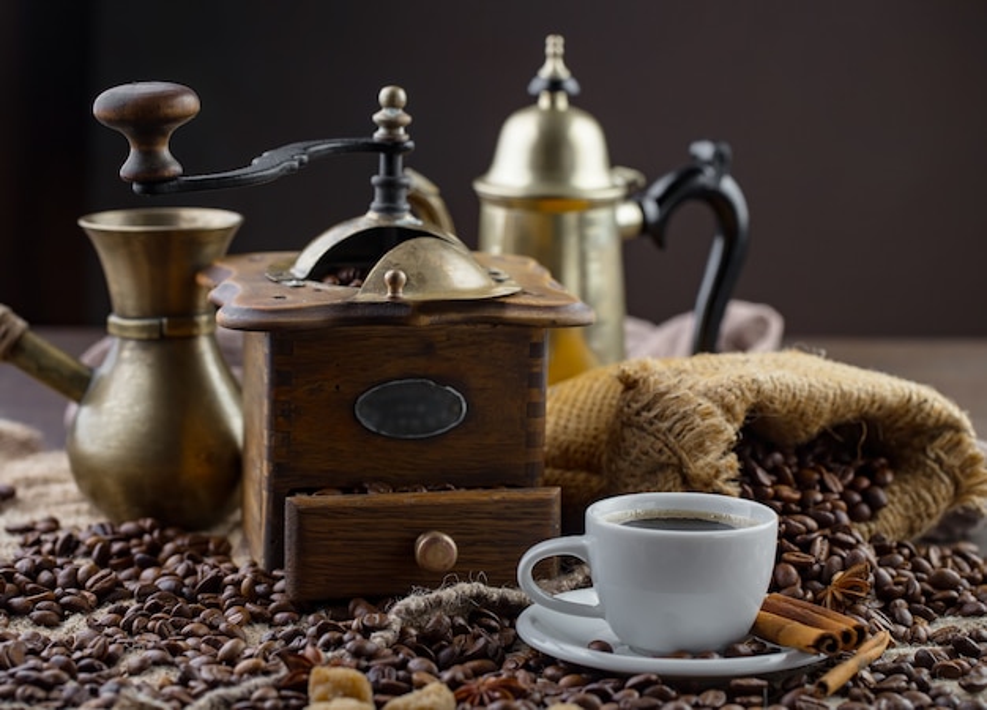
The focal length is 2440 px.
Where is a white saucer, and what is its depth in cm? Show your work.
Location: (625, 658)
Edges: (517, 627), (823, 658)
Apparent size = sqrt((823 - 517)**2 + (658 - 627)**2) = 308 px
Actual size ~ 11.7 cm
Distance = focal length * actual size / apparent size = 2440 * 11.7 / 308 = 92.7 cm
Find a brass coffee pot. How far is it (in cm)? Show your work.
Location: (599, 215)
Edges: (505, 123), (719, 325)
Apparent size = sqrt((719 - 505)**2 + (325 - 123)**2) = 294 px
Actual size ~ 15.2 cm
Distance = focal length * actual size / apparent size = 2440 * 15.2 / 294 = 126.1 cm
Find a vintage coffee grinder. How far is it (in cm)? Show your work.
Location: (374, 376)
Edges: (185, 87), (487, 579)
Apparent size = sqrt((487 - 185)**2 + (579 - 87)**2) = 577 px
Actual size ~ 24.3 cm
Distance = focal length * actual size / apparent size = 2440 * 24.3 / 577 = 102.8 cm
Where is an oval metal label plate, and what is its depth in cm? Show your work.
Location: (410, 409)
Edges: (355, 409), (465, 407)
Apparent size = sqrt((465 - 355)**2 + (409 - 407)**2) = 110 px
Actual size ~ 4.7 cm
Distance = focal length * actual size / apparent size = 2440 * 4.7 / 110 = 104.3 cm
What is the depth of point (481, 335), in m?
1.033
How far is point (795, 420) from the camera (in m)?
1.075
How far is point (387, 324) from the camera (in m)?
1.007
